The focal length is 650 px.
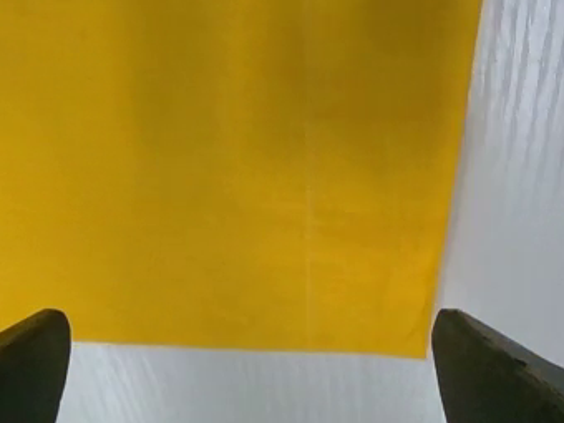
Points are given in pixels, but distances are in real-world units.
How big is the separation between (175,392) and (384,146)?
0.443 feet

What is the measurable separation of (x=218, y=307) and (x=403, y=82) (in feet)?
0.330

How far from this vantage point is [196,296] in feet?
0.724

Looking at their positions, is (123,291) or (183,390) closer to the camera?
(123,291)

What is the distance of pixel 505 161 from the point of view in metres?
0.181

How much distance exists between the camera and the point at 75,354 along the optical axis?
246 mm

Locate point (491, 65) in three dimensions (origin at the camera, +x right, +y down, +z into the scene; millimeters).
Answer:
(53, -37, 166)

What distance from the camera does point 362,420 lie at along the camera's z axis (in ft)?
0.828

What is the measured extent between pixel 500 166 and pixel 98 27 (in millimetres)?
115

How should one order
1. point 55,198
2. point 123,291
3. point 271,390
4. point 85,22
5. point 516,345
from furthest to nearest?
point 271,390
point 123,291
point 55,198
point 85,22
point 516,345

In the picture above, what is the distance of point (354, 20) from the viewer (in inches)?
6.35

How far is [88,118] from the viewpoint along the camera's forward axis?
0.184m

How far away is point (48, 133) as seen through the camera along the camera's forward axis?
0.618 feet

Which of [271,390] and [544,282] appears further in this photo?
[271,390]

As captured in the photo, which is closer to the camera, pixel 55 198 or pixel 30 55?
pixel 30 55

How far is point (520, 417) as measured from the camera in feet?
0.333

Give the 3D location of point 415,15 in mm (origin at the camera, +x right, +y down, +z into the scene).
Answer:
(32, -47, 159)

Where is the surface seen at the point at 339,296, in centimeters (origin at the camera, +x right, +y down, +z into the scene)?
(1.9, 2.8, 21.5)

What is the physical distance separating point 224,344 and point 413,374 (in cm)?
6.9

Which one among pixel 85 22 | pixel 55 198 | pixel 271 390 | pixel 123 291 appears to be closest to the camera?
pixel 85 22

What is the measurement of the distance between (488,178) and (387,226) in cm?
3.2

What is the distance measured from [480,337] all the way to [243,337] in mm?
121

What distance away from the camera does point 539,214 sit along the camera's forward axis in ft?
0.625
